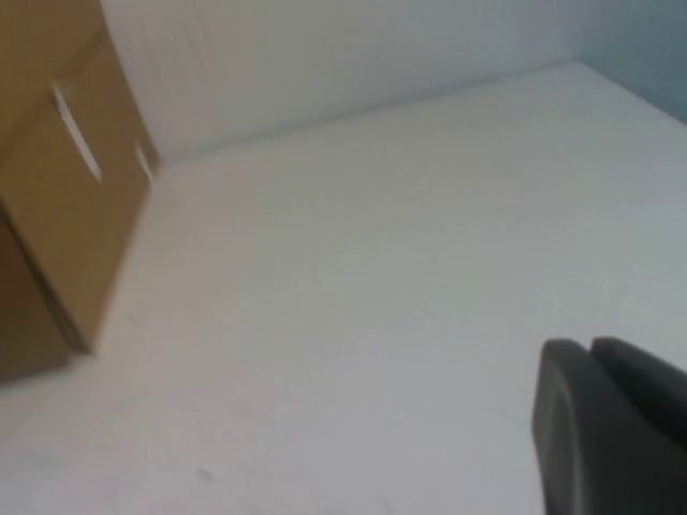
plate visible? No.
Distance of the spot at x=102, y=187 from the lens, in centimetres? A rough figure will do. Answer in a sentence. It's roughly 49 centimeters from the lens.
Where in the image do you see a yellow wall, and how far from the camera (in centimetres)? I don't see a yellow wall.
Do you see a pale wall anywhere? Yes.
